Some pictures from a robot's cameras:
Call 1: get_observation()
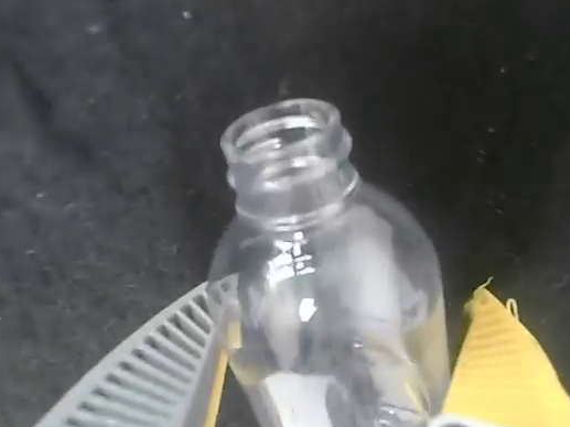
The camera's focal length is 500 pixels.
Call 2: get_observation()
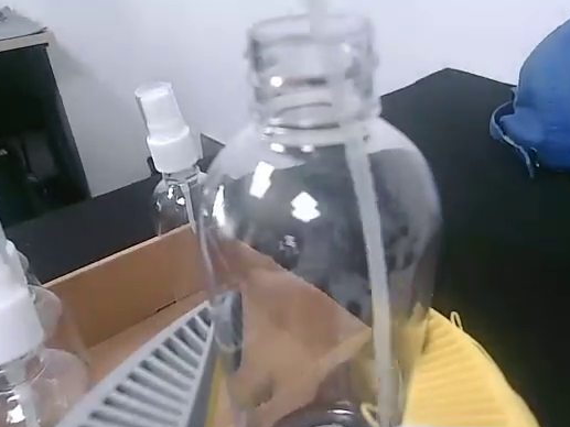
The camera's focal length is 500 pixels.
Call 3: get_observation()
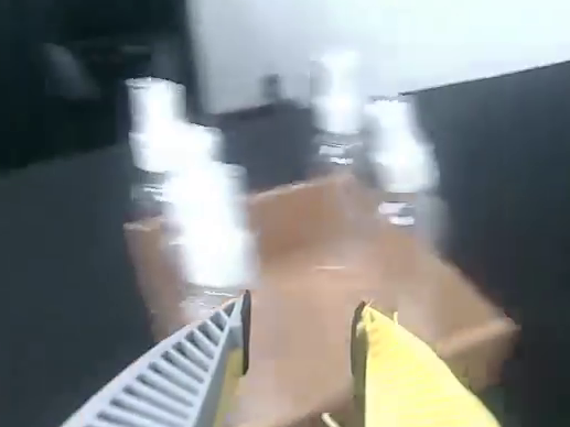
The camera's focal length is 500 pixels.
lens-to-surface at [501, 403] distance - 27.6 cm
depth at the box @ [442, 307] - 30.4 cm
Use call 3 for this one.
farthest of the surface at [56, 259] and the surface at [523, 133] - the surface at [523, 133]
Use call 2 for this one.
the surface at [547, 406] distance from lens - 25.8 cm
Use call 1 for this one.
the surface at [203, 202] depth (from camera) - 11.1 cm
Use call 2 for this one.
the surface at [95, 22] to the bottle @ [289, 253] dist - 153.3 cm
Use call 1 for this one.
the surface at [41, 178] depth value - 10.4 cm
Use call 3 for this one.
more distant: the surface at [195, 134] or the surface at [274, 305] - the surface at [274, 305]
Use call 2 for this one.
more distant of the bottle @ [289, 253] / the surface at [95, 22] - the surface at [95, 22]
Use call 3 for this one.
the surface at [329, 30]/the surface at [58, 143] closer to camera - the surface at [58, 143]
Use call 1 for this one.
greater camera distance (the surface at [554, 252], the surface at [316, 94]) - the surface at [554, 252]
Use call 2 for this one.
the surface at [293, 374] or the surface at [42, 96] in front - the surface at [293, 374]
